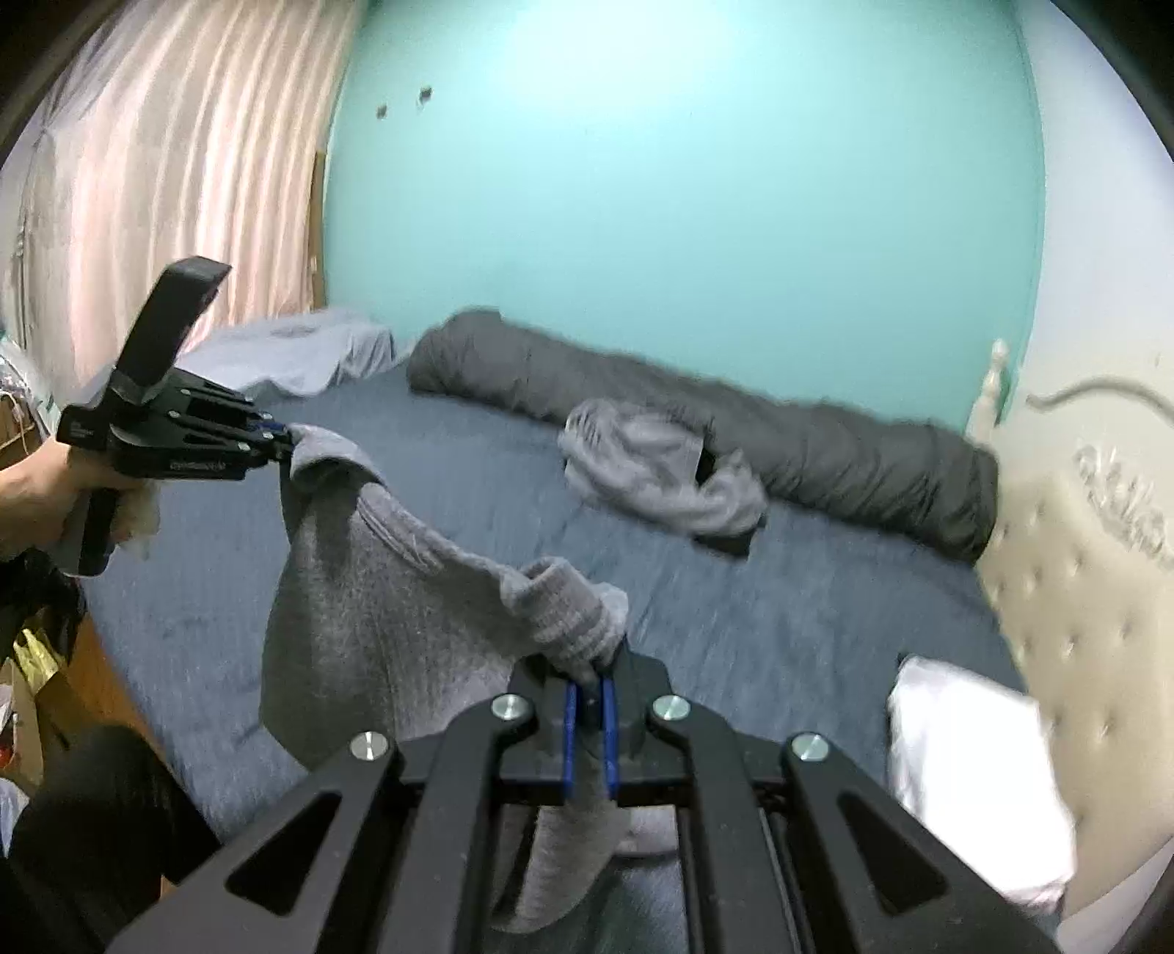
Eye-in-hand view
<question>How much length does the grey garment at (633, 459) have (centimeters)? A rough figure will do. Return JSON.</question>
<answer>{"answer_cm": 46}</answer>
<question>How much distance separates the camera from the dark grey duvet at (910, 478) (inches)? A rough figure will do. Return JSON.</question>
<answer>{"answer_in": 33}</answer>
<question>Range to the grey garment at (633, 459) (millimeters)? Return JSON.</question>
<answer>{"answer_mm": 935}</answer>
